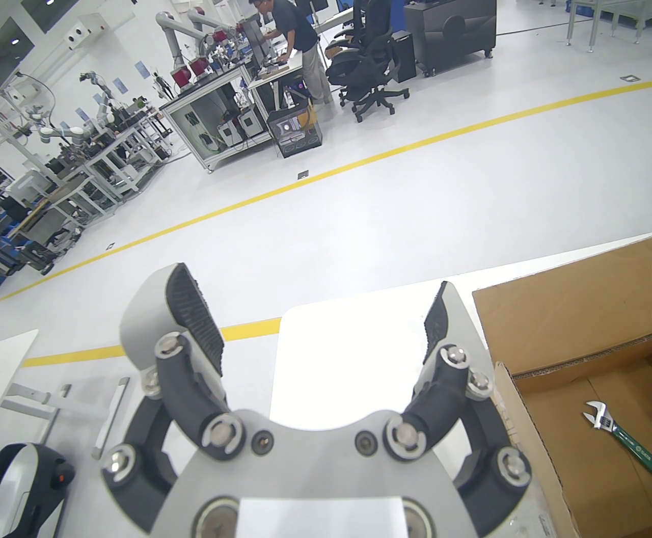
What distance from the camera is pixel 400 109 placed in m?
2.554

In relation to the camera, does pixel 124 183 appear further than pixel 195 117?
Yes

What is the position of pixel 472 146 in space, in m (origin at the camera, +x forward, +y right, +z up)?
(1.793, 1.192, 0.957)

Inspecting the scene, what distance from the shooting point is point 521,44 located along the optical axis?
2.676 m

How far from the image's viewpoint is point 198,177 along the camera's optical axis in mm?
3383

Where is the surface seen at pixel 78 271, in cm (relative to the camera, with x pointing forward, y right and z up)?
(301.2, -314.3, 1.1)

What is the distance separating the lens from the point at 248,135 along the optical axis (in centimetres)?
296.6

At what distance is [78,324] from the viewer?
2.239m

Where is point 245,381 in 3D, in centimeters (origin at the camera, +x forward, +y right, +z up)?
(129.1, -38.6, -59.0)

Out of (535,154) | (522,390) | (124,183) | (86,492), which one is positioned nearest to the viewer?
(522,390)

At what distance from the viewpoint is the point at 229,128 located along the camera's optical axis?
2.918m

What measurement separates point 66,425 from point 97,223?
3.594 meters

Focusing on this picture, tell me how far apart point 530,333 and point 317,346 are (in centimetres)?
42.2

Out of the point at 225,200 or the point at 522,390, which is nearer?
the point at 522,390

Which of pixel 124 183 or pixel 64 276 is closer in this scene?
pixel 64 276

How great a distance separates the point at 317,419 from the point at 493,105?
2838mm

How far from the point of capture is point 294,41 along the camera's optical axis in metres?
2.631

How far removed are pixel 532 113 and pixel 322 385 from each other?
2637 mm

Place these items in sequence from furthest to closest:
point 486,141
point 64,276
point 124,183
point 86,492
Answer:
1. point 124,183
2. point 64,276
3. point 486,141
4. point 86,492

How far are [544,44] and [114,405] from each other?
5.503 meters

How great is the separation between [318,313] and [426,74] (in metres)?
3.660

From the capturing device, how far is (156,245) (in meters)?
2.614

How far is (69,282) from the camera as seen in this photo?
2927mm
